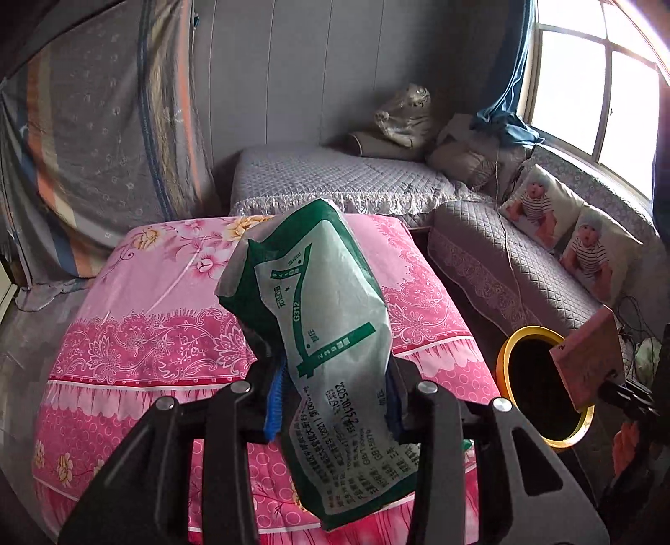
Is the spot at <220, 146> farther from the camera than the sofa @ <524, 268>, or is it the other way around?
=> The spot at <220, 146>.
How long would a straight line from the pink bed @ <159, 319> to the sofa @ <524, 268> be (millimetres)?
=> Around 1064 mm, point to point.
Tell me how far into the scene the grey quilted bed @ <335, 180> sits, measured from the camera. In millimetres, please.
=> The grey quilted bed @ <335, 180> sits about 1157 mm away.
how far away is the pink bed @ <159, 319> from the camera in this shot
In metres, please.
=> That's 0.328 m.
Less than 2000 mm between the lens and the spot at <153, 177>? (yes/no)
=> yes
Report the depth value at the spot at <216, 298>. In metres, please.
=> About 0.378 m.
